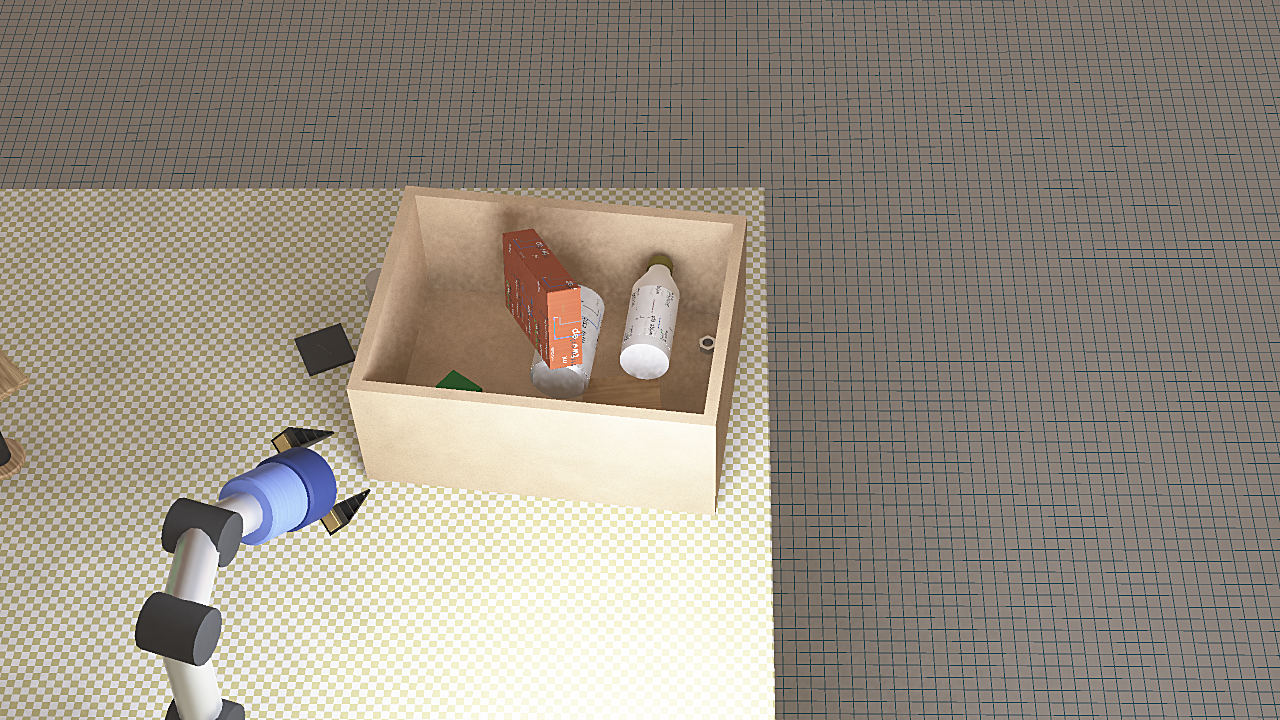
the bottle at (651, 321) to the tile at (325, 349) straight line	1.4 feet
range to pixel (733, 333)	7.5 feet
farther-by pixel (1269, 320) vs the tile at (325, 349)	2.5 feet
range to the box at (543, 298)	7.2 feet
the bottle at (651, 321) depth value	7.5 feet
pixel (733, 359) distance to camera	7.7 feet
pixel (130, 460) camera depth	7.7 feet
